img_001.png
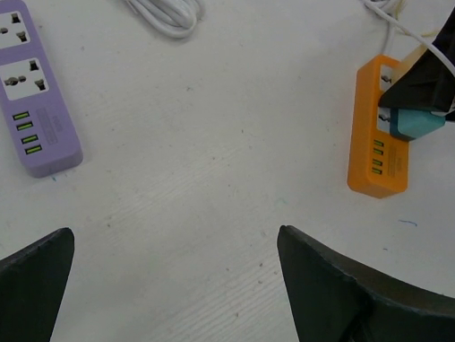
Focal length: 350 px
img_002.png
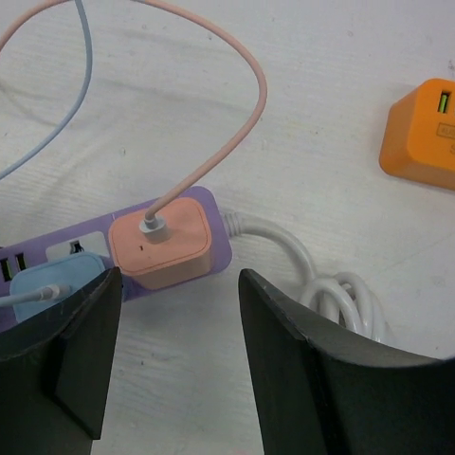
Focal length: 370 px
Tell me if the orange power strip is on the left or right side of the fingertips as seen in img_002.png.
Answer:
right
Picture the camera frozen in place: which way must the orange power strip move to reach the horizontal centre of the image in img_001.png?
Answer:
left
